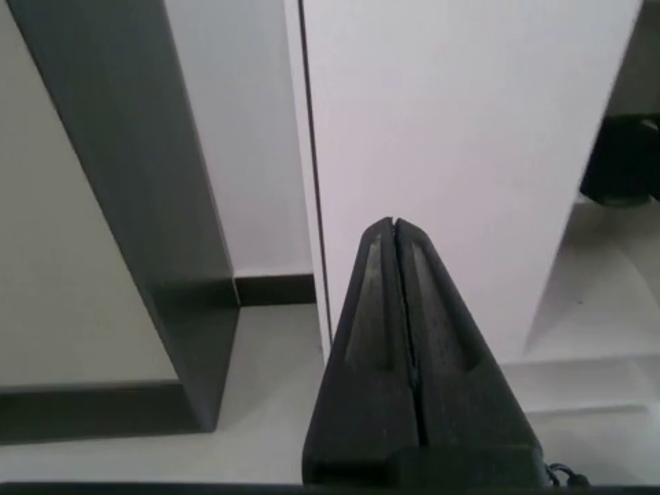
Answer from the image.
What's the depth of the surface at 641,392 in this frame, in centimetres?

60.7 centimetres

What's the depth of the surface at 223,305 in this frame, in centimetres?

70.9 centimetres

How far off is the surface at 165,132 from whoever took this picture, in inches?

19.9 inches

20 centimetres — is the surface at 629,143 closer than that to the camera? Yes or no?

no

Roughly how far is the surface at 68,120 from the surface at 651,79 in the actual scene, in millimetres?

641 millimetres

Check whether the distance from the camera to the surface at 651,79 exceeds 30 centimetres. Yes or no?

yes

